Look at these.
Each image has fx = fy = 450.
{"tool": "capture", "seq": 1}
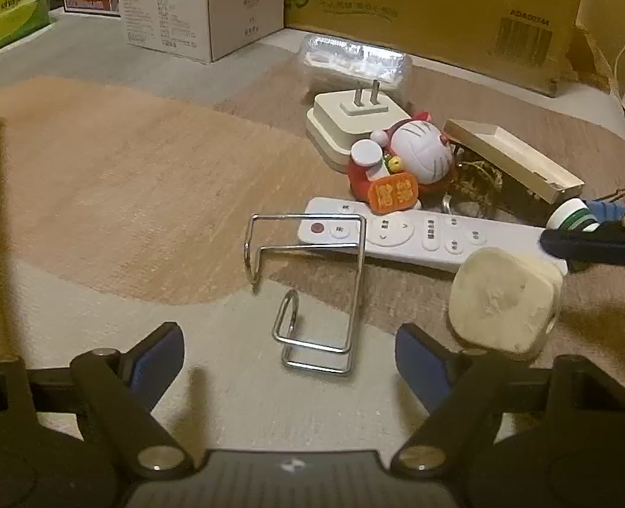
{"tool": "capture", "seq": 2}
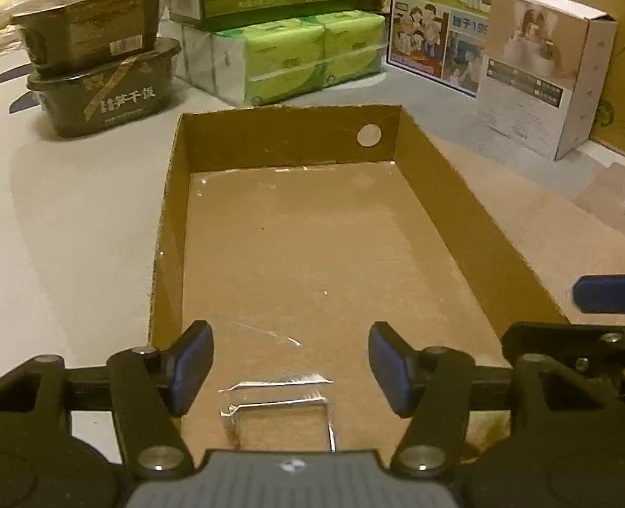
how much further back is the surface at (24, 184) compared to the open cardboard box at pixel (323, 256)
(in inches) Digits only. 2.7
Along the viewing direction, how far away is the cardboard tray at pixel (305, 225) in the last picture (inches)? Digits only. 14.2
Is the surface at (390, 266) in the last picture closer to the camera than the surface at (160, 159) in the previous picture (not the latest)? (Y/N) N
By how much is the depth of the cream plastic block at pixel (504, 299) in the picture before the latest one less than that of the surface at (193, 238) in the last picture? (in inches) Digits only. 6.3
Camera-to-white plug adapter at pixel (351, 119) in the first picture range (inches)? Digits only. 10.7
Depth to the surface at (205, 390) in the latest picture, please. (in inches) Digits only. 9.5
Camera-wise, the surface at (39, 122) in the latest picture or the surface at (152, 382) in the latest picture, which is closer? surface at (152, 382) in the latest picture
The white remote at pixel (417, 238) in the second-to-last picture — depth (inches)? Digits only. 8.8
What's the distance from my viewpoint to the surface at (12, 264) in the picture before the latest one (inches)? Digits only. 8.0
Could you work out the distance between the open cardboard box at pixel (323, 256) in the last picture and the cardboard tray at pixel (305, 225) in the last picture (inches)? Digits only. 1.5
